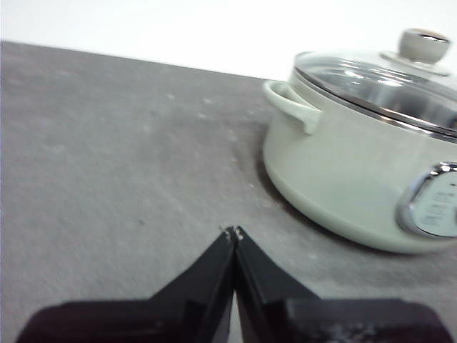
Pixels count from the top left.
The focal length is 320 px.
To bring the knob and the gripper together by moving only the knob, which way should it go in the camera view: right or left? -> Left.
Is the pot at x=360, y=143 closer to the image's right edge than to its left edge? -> Yes.
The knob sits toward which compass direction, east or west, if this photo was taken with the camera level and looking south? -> West.
